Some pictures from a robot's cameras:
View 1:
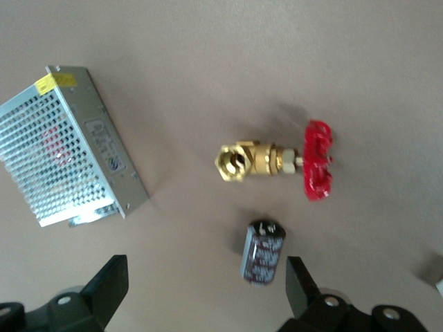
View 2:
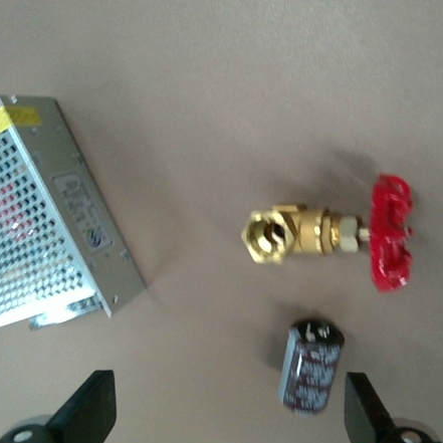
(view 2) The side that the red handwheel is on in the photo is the right.
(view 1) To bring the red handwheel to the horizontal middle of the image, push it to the left.
